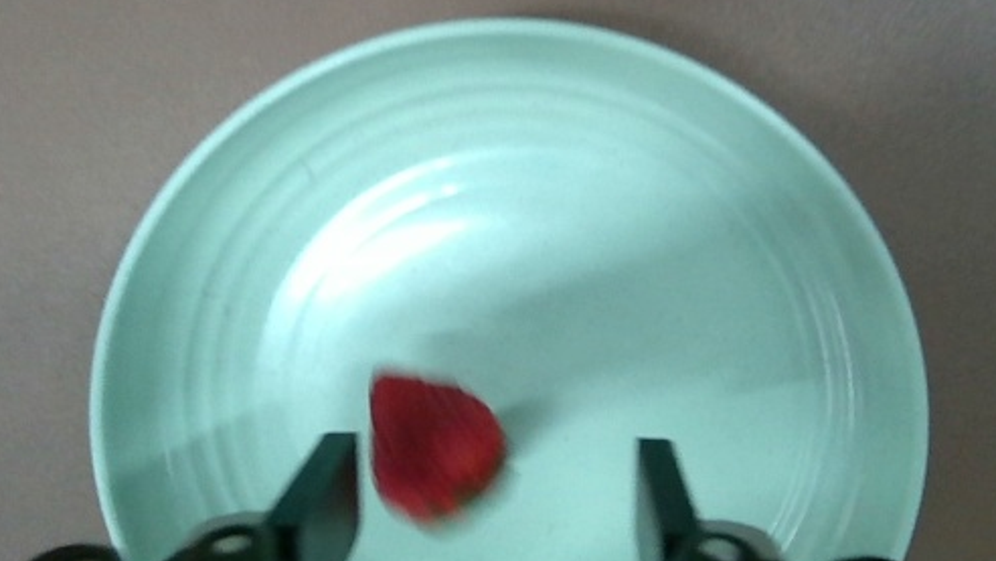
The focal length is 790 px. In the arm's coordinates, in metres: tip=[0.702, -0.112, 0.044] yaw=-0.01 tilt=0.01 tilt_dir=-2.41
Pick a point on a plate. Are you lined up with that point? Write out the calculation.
Plate: pixel (561, 177)
Where the gripper would land: (500, 474)
Gap right in the image ~ 0.015 m
Gap up in the image ~ 0.066 m
Image right, in the arm's axes = (cos(yaw), sin(yaw)) = (cos(-0.01), sin(-0.01)) = (1.000, -0.010)
Image up, in the arm's axes = (-sin(yaw), cos(yaw)) = (0.010, 1.000)
Move = gap right * image right + gap up * image up = 0.015 * (1.000, -0.010) + 0.066 * (0.010, 1.000) = (0.016, 0.066) m
New position = tip + move = (0.702, -0.112) + (0.016, 0.066) = (0.718, -0.046) m
Distance to move = sqrt(0.016**2 + 0.066**2) = 0.068 m
Lined up (within 0.02 m)? 0.068 >= 0.02, so no
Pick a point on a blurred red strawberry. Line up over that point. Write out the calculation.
Blurred red strawberry: pixel (436, 444)
Where the gripper would land: (500, 474)
Gap right in the image ~ -0.014 m
Gap up in the image ~ 0.010 m
Image right, in the arm's axes = (cos(yaw), sin(yaw)) = (cos(-0.01), sin(-0.01)) = (1.000, -0.010)
Image up, in the arm's axes = (-sin(yaw), cos(yaw)) = (0.010, 1.000)
Move = gap right * image right + gap up * image up = -0.014 * (1.000, -0.010) + 0.010 * (0.010, 1.000) = (-0.014, 0.010) m
New position = tip + move = (0.702, -0.112) + (-0.014, 0.010) = (0.688, -0.102) m
Distance to move = sqrt((-0.014)**2 + 0.010**2) = 0.017 m
Lined up before the move (within 0.02 m)? 0.017 < 0.02, so yes
